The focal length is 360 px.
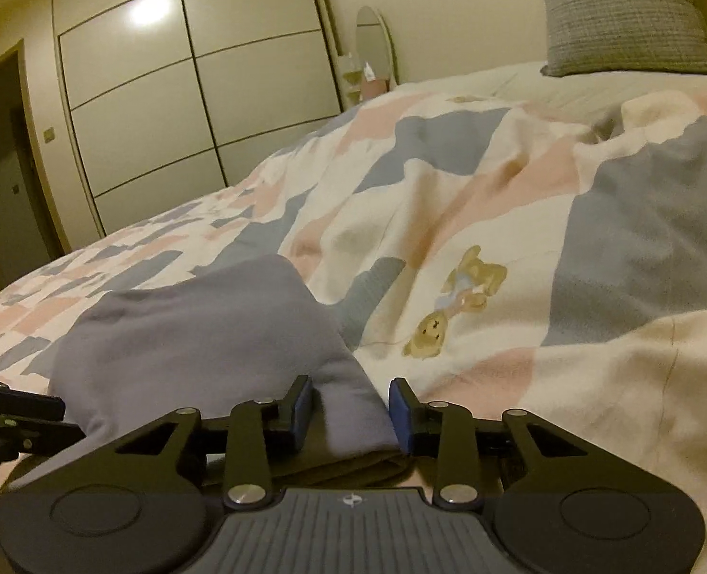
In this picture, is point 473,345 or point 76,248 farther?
point 76,248

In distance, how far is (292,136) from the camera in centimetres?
207.4

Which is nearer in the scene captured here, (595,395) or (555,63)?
(595,395)

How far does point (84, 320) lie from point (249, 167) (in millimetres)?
2051

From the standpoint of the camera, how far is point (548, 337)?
136 millimetres

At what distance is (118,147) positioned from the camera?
1.726 meters

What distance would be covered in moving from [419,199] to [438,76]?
3.910ft

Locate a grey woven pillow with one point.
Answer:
(627, 27)

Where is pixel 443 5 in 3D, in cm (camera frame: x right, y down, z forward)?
(31.7, -101.7, 96.6)

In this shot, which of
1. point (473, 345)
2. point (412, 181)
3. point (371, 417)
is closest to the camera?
point (371, 417)

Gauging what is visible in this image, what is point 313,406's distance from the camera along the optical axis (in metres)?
0.121

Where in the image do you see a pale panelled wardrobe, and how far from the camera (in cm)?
[189, 95], 177.3 cm

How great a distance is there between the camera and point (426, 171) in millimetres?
311

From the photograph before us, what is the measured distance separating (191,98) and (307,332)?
7.241ft

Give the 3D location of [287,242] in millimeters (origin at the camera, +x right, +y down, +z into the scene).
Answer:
(-77, -53, 413)

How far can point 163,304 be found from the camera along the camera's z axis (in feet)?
0.683

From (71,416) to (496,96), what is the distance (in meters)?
0.949

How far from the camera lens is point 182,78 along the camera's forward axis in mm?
1718

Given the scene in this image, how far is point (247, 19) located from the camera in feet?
5.579

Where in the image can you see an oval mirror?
[373,42]
